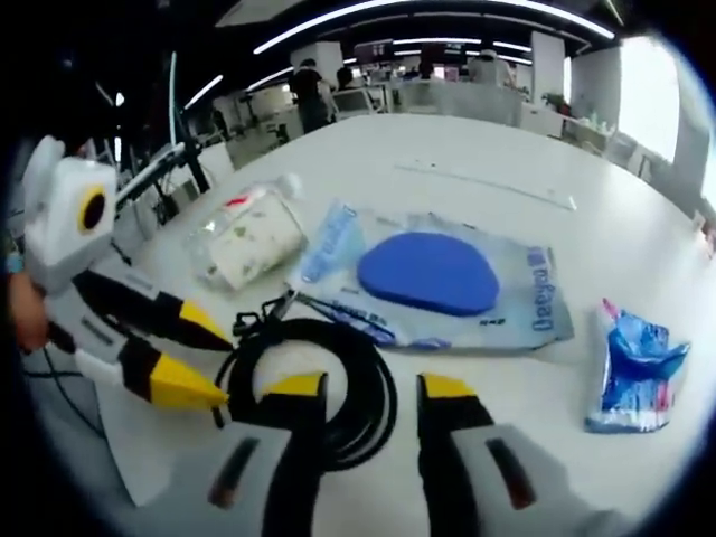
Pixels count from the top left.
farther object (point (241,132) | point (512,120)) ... point (241,132)
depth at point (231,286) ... 21.1 cm
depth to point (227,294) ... 20.4 cm
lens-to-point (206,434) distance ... 10.8 cm
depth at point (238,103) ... 370.8 cm
